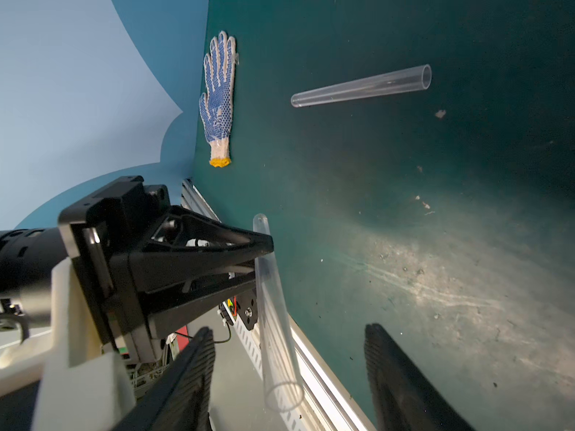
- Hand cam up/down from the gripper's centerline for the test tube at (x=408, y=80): Up
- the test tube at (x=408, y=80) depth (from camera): 19.0 cm
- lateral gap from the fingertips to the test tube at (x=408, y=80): Right 9.5 cm
